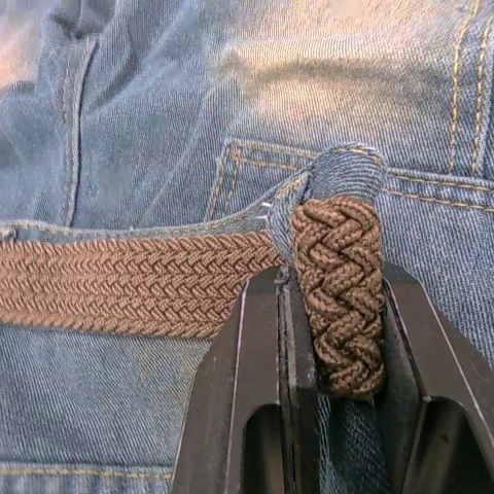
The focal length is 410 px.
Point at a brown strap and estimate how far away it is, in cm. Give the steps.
Location: (339, 251)
Edges: (334, 198), (349, 396)
Size in the image = √((349 - 334)² + (396 - 198)²) = 199 px
Real size ≈ 3.6 cm
Distance = focal length · real size / size in the image = 410 · 3.6 / 199 = 7.4 cm
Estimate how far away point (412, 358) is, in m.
0.063
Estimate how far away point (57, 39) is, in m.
0.236
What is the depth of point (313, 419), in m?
0.062
